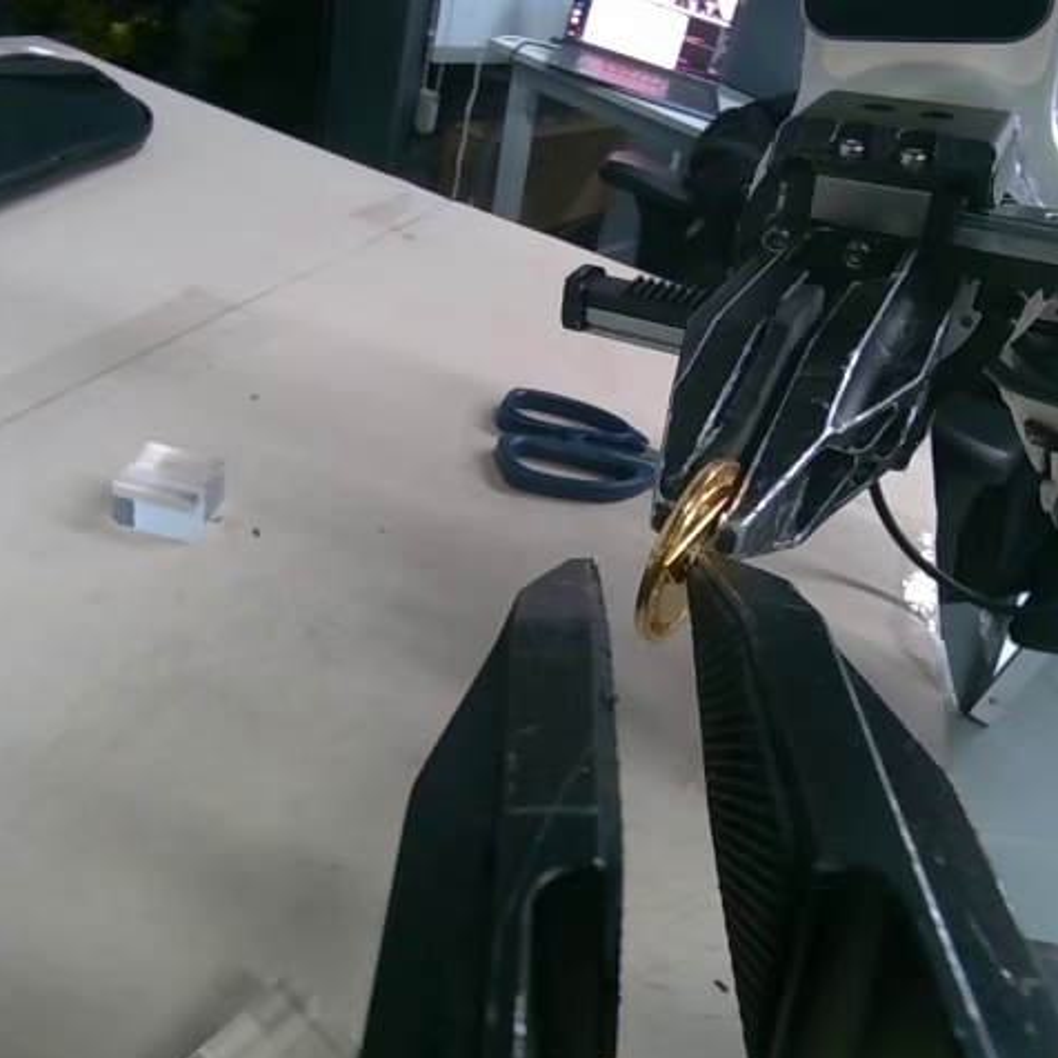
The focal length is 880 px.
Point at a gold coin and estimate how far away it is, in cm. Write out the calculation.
Location: (663, 610)
Edge pixels: (649, 638), (716, 463)
Size in pixels = √((716 - 649)² + (638 - 463)²) = 187 px
Real size ≈ 2.1 cm
Distance = focal length · real size / size in pixels = 880 · 2.1 / 187 = 9.9 cm
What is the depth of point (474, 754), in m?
0.070
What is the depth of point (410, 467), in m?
0.375
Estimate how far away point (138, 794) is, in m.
0.230
